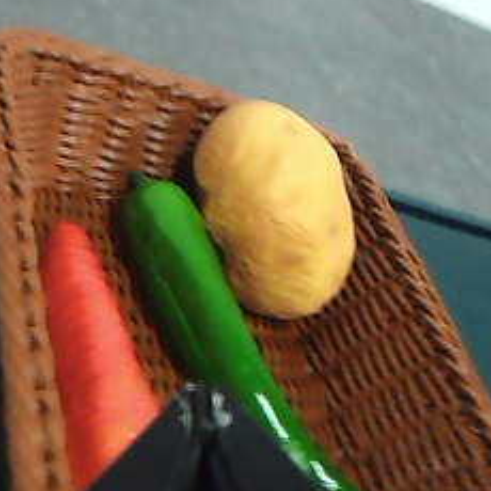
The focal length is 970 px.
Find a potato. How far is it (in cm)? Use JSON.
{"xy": [274, 208], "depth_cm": 37.8}
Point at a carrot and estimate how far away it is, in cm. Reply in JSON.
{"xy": [97, 378], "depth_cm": 29.6}
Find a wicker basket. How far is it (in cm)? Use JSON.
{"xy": [50, 118], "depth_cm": 39.7}
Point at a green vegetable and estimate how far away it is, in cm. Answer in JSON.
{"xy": [210, 314], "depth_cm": 35.5}
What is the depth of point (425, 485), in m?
0.36
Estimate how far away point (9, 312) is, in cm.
27.2
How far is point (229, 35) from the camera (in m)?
0.63
